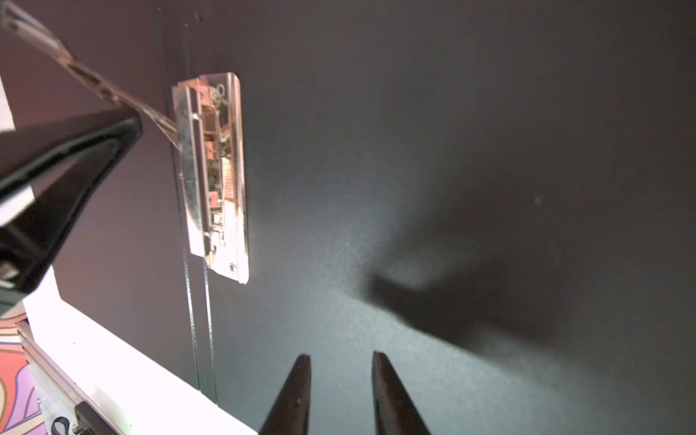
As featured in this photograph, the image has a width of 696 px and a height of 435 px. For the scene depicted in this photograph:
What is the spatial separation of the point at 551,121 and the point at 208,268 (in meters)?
0.174

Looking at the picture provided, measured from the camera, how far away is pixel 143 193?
0.553ft

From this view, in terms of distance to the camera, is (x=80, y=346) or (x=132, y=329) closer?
(x=132, y=329)

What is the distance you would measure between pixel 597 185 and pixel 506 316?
47 millimetres

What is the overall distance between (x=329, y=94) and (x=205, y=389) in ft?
0.700

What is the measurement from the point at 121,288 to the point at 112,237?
45 mm

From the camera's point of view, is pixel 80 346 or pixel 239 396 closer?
pixel 239 396

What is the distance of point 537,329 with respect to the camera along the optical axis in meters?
0.089

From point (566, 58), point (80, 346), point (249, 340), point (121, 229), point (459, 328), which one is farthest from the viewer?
point (80, 346)

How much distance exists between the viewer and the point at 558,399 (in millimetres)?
91

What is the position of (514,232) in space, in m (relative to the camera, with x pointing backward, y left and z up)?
(-0.086, -0.054, -0.005)

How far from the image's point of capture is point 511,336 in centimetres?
9.3

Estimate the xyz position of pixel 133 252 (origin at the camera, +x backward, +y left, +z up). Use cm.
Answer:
(-19.0, 16.4, -2.5)

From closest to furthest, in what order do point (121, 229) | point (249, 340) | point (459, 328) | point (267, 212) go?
point (459, 328)
point (267, 212)
point (249, 340)
point (121, 229)

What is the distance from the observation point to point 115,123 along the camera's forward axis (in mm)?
101

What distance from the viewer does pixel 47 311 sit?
0.322 meters

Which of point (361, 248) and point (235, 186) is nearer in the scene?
point (361, 248)

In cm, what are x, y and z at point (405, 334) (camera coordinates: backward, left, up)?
(-11.0, -2.4, -4.6)

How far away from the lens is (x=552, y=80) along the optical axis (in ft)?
0.244

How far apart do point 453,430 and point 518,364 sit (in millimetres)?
42

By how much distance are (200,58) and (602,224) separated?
16.9 cm

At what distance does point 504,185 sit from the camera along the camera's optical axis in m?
0.084

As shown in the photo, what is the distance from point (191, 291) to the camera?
0.169m
